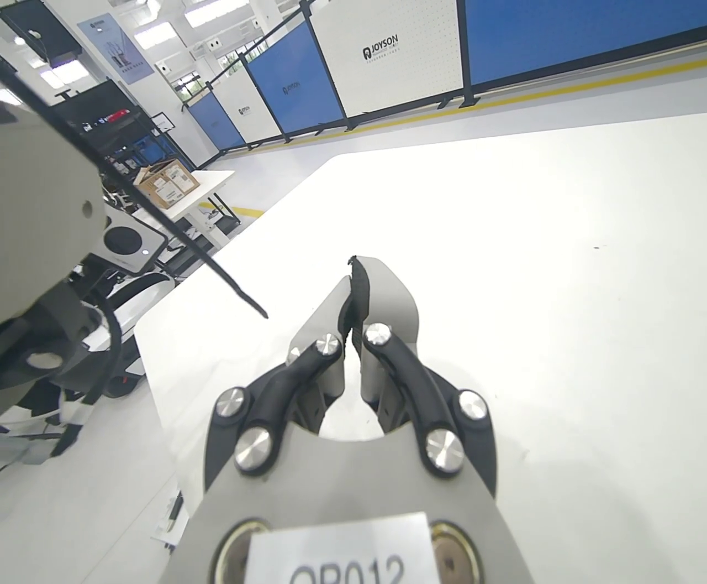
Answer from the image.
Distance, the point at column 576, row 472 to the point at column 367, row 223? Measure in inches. 12.5 in
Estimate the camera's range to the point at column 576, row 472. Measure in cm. 13.5 cm
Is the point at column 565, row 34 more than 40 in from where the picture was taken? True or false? true
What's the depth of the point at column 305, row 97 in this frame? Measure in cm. 280.7 cm
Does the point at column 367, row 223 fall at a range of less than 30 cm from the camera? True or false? false
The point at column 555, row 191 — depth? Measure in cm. 27.2 cm
